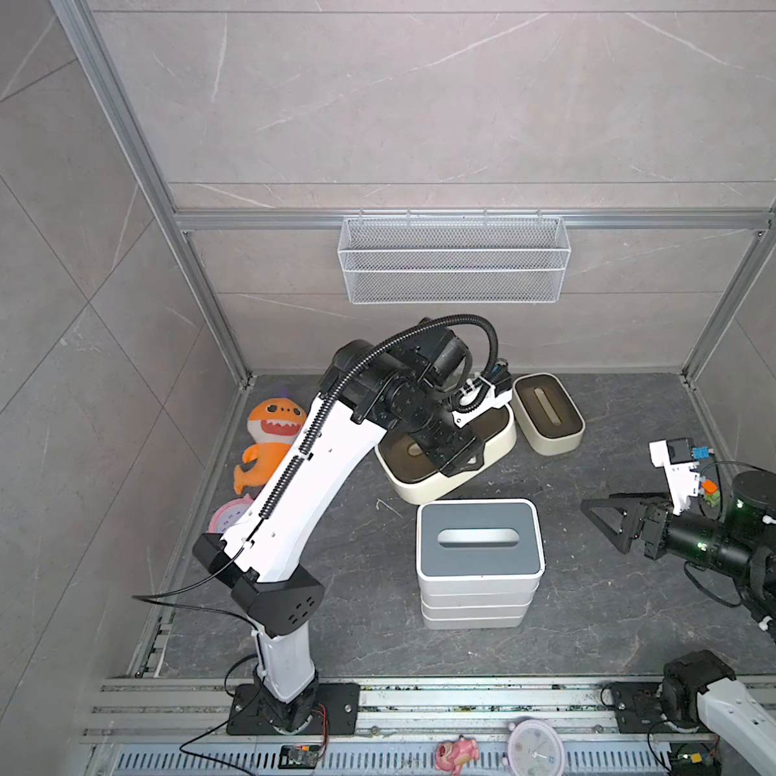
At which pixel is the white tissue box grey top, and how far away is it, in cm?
(511, 603), 73.8 cm
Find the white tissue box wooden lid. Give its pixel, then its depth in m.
(434, 615), 0.797 m
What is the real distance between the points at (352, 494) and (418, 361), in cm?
58.2
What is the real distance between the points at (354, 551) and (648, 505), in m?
0.58
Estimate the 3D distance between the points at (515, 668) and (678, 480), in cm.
44.4
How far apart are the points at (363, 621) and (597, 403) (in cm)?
73.6
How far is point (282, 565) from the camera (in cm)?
44.7
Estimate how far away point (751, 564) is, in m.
0.49
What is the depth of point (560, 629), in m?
0.83
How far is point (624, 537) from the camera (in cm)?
55.1
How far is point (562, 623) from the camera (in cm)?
84.2
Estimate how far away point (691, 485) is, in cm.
57.0
